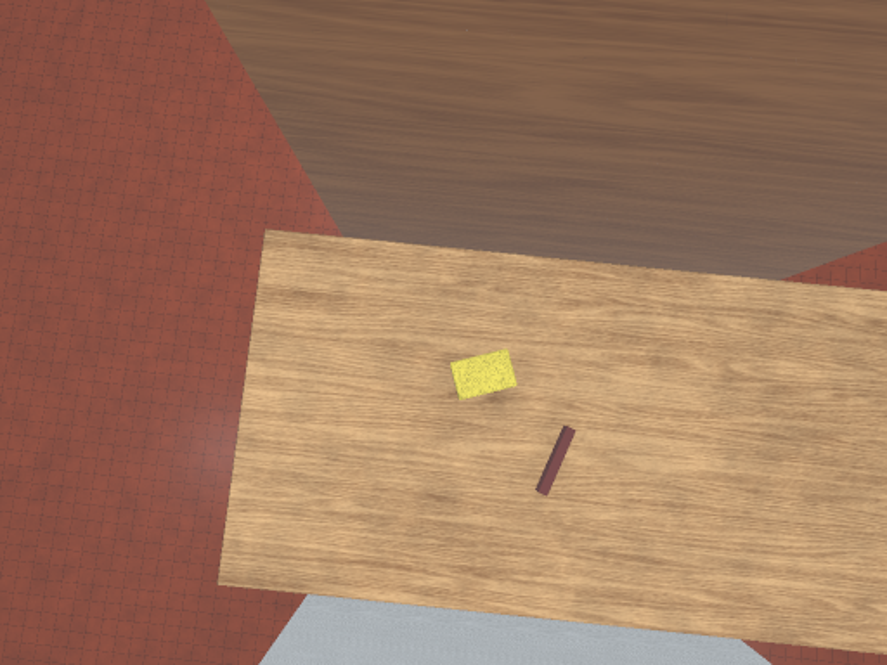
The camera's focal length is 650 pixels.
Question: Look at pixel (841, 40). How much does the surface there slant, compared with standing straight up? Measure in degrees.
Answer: around 0 deg

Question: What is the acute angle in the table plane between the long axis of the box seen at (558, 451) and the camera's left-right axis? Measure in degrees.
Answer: around 65 deg

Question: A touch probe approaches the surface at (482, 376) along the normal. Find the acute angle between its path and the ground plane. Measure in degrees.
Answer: around 90 deg

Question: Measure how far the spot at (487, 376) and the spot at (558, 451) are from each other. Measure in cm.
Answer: around 15.6 cm

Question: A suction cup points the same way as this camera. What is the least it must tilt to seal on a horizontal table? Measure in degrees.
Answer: around 6 deg

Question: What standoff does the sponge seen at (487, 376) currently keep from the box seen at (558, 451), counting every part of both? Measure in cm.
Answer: around 9.9 cm

